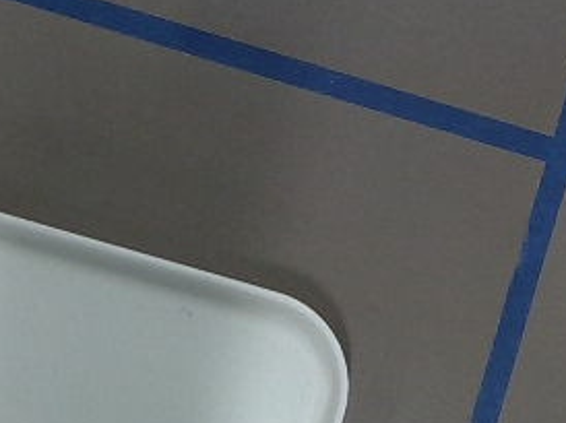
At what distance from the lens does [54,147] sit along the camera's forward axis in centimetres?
36.2

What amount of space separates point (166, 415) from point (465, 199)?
0.138 meters

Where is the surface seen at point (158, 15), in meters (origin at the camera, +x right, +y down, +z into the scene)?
(-0.047, -0.075, 0.360)

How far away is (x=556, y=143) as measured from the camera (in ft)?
1.181

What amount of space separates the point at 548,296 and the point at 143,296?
6.02 inches

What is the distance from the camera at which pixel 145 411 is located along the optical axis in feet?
1.191

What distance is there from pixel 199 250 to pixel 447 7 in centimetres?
13.2

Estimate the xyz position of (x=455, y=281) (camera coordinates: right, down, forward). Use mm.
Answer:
(66, 27, 363)

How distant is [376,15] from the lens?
35.9cm

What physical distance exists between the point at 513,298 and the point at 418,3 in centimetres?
11.9

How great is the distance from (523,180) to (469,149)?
2.4 cm

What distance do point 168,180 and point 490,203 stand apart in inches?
4.83

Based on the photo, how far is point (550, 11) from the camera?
0.358m

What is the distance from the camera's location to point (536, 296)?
14.28 inches

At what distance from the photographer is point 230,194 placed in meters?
0.362

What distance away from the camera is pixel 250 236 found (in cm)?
36.3

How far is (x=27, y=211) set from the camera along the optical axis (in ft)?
1.191

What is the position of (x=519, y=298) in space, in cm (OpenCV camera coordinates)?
(9.0, 3.3, 36.3)
